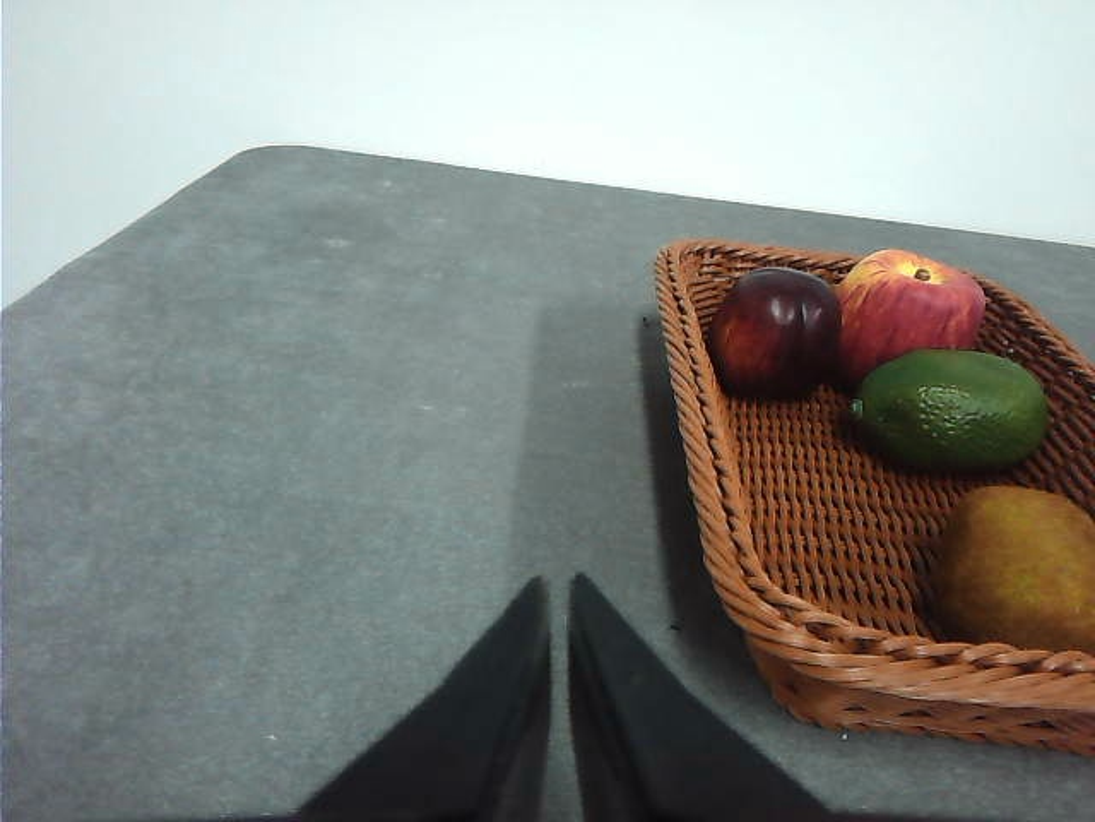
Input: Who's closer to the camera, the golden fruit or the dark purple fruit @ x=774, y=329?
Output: The golden fruit.
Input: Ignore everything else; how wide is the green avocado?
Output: Around 5.3 cm.
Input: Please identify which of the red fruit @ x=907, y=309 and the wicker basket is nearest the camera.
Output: The wicker basket.
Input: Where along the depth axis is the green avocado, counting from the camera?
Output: Around 32.5 cm.
